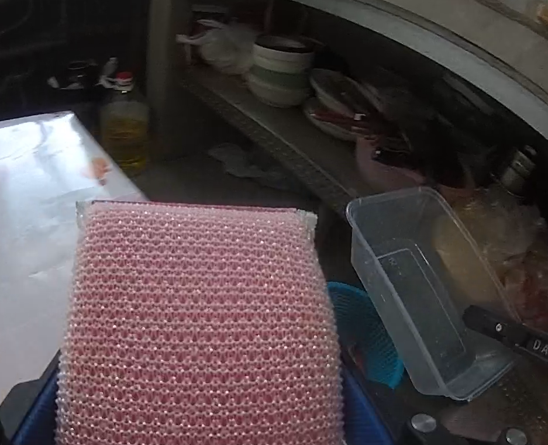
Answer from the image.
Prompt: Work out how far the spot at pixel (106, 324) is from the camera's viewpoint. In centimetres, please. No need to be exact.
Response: 8 cm

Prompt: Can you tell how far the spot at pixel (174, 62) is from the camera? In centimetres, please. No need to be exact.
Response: 96 cm

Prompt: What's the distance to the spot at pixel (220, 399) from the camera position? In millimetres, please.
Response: 80 mm

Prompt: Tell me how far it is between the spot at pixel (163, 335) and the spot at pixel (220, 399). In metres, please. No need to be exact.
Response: 0.02 m

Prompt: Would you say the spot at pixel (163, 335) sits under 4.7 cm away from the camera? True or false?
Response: False

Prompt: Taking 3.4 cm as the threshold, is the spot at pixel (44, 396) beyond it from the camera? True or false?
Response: True

